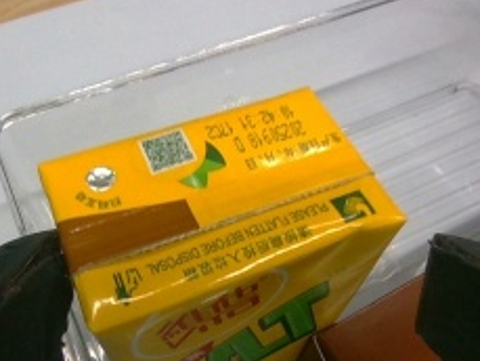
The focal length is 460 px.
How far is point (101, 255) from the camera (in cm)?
8.1
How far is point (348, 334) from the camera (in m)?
0.128
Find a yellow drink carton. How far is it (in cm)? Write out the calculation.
Position in the image: (229, 219)
Endpoints: (80, 297), (390, 201)
Apparent span = sqrt((390 - 80)^2 + (297 - 201)^2) = 325 px
Real span ≈ 6.0 cm
Depth = focal length * real span / apparent span = 460 * 6.0 / 325 = 8.5 cm
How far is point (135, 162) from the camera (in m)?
0.091
